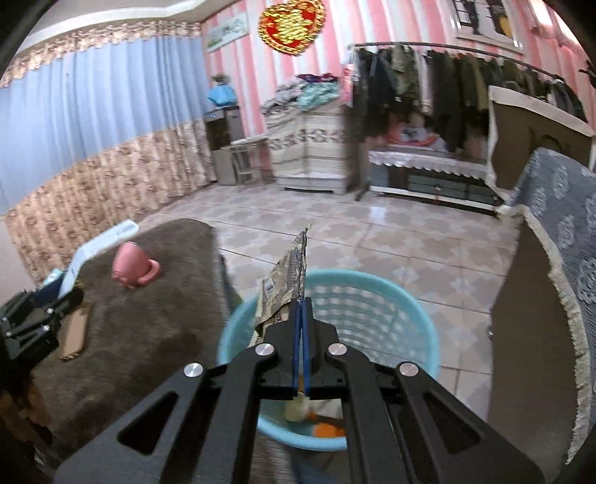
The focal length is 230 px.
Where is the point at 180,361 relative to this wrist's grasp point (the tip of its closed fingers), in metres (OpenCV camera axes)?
(-0.141, 0.100, 0.088)

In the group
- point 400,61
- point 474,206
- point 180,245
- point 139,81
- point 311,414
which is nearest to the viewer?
point 311,414

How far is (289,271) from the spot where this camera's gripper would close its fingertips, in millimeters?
27

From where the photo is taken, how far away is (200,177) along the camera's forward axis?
9.102 feet

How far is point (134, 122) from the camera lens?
179.4 cm

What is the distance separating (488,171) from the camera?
1.095 m

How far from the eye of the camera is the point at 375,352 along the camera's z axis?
34.9 cm

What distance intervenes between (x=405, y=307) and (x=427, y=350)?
7.4cm

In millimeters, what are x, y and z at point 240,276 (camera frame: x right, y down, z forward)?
(-308, 169, 1167)

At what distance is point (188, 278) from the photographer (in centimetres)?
35.6

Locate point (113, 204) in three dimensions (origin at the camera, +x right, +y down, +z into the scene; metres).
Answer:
(-2.043, -0.438, 1.881)

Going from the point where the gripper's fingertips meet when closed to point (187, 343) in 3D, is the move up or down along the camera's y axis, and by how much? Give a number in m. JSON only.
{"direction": "down", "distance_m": 0.087}

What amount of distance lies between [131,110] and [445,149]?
3.212m

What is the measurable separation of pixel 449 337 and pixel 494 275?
0.534 m

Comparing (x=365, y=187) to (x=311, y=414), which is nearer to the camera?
(x=311, y=414)

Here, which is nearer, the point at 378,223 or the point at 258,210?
the point at 378,223

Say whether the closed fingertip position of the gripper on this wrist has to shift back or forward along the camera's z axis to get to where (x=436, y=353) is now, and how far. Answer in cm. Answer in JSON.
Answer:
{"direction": "forward", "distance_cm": 6.3}

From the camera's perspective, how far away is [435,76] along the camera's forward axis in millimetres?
1045

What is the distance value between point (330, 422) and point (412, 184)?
179.1 cm

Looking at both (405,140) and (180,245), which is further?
(405,140)

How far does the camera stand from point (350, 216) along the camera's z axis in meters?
1.611

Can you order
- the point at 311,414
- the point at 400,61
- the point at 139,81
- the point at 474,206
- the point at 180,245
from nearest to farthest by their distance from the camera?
the point at 311,414, the point at 180,245, the point at 400,61, the point at 474,206, the point at 139,81

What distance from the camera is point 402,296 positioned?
280 mm

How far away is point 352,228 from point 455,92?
1.241m

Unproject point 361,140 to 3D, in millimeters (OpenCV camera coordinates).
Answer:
(463, -777, 1558)

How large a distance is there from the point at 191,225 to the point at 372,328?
0.473 meters

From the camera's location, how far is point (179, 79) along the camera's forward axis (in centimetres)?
202.9
